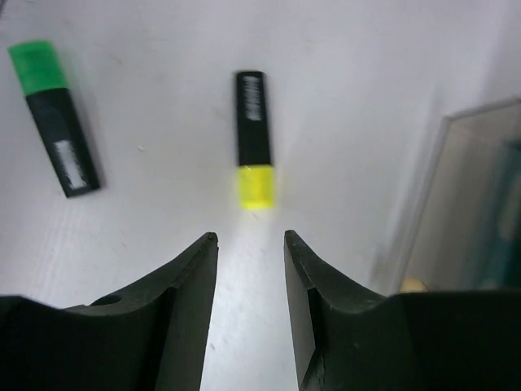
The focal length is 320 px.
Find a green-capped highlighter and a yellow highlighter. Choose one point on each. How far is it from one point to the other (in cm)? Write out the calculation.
Green-capped highlighter: at (55, 114), depth ≈ 21.2 cm
Yellow highlighter: at (255, 138), depth ≈ 24.0 cm
Difference across the image ≈ 13.3 cm
Depth difference = 24.0 - 21.2 = 2.8 cm
Straight-line distance = √(difference across the image² + depth difference²) = √(13.3² + 2.8²) = 13.6 cm
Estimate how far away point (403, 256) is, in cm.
28.5
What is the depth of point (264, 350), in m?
0.264
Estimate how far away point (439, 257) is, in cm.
29.2
